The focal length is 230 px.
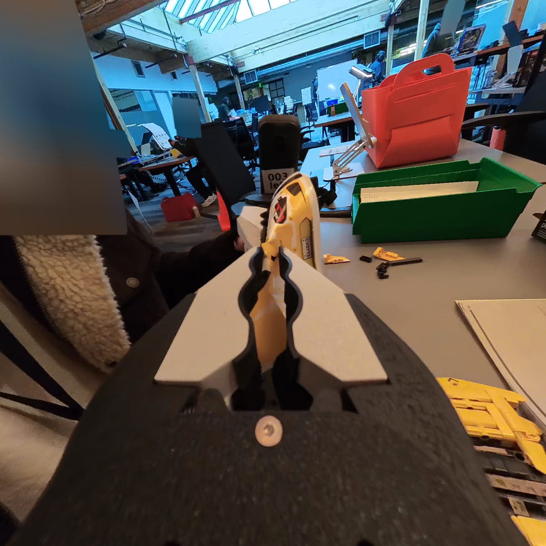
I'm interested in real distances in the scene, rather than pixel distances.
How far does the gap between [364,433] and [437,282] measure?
426 millimetres

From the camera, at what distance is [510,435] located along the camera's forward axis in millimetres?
182

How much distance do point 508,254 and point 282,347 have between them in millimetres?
499

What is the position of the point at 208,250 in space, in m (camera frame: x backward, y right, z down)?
(-0.377, -0.105, -0.038)

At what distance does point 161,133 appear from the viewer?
11.508 feet

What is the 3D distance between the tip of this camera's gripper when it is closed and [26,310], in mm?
222

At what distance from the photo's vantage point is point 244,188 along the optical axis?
4.140 ft

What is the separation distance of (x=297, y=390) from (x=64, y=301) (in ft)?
0.83

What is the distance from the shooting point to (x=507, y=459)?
173 millimetres

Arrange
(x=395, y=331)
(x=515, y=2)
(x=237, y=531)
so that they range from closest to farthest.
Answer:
1. (x=237, y=531)
2. (x=395, y=331)
3. (x=515, y=2)

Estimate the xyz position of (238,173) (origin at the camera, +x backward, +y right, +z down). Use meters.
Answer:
(-1.256, -0.191, -0.545)

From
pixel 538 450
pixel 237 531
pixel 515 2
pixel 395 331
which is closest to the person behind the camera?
pixel 237 531

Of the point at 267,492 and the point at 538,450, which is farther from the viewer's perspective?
the point at 538,450

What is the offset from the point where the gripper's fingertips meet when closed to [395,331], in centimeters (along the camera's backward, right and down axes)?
(-17.6, 17.7, 9.9)

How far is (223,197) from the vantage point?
107.3 cm

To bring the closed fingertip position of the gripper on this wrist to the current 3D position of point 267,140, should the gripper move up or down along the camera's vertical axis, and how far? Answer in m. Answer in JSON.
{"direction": "up", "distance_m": 0.127}

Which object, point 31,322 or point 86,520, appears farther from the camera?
point 31,322

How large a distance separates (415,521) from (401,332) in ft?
1.08

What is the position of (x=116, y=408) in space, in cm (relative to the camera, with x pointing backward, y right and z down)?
(-5.7, -3.9, 3.4)

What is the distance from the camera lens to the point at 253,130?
15.857 ft

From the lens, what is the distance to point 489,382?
0.25 metres

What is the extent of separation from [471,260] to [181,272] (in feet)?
1.69

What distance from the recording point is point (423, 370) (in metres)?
0.07

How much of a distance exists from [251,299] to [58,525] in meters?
0.08

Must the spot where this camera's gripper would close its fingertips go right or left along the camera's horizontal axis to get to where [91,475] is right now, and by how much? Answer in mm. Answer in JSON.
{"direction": "left", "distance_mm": 36}

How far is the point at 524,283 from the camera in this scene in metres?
0.35

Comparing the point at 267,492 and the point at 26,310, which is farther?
the point at 26,310
